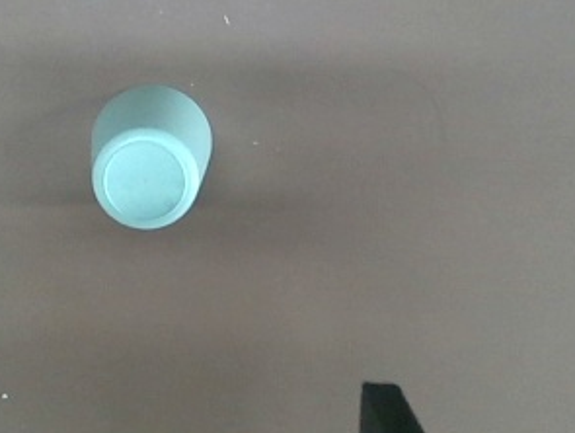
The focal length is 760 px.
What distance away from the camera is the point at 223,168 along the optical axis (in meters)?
0.481

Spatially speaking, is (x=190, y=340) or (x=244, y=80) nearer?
(x=244, y=80)

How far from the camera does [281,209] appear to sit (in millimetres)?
496

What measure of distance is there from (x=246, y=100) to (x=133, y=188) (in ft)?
0.362

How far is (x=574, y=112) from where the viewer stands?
19.62 inches

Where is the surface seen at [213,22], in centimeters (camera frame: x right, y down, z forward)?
(-4.5, -11.8, 44.9)

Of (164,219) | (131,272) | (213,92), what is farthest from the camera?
(131,272)

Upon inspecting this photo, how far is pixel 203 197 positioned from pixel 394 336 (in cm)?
16.4

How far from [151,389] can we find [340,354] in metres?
0.132

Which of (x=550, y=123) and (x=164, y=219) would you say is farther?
(x=550, y=123)

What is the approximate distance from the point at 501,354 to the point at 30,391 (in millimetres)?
325

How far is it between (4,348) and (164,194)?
195 millimetres

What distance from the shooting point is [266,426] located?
1.802 feet

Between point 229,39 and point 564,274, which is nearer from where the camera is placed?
point 229,39

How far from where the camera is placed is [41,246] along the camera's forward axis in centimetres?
48.4

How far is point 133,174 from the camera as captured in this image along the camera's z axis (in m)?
0.389

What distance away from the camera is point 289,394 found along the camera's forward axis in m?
0.543

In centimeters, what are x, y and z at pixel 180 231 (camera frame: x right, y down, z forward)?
(-7.1, 0.9, 49.2)

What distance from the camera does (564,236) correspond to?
52.8cm

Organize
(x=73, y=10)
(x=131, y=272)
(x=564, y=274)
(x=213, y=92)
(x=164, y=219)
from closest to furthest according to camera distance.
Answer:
(x=164, y=219)
(x=73, y=10)
(x=213, y=92)
(x=131, y=272)
(x=564, y=274)

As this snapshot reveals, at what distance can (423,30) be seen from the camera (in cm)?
46.8

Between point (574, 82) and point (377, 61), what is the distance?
0.127 meters

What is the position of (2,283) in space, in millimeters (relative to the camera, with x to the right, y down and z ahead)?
(-188, 45, 489)
